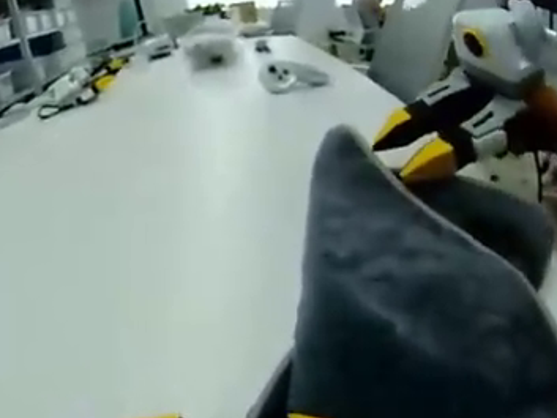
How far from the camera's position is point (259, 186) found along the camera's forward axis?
29.7 cm

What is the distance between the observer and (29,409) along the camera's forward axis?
12.2 centimetres

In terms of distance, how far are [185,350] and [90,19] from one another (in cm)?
574.0

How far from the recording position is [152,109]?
0.554 m

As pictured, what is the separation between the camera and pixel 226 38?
78.9 centimetres

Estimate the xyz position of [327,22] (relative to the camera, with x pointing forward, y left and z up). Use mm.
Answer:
(4966, -913, 3140)

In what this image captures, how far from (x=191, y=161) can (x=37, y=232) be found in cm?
17.9

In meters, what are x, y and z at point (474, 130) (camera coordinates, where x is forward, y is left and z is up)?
(0.232, -0.158, 0.069)

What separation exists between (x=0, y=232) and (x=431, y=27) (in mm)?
934

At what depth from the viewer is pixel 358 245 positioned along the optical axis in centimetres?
19.8

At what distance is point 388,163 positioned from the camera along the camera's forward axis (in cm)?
32.7

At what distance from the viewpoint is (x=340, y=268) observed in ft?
0.604

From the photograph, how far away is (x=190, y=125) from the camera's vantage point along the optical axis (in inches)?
17.78

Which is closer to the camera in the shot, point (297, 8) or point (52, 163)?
point (52, 163)

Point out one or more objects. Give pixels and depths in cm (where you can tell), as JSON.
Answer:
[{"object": "grey towel", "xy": [426, 350]}, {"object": "white table", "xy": [63, 256], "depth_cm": 23.2}]

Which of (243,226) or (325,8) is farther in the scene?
(325,8)

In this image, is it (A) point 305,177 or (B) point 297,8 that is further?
(B) point 297,8
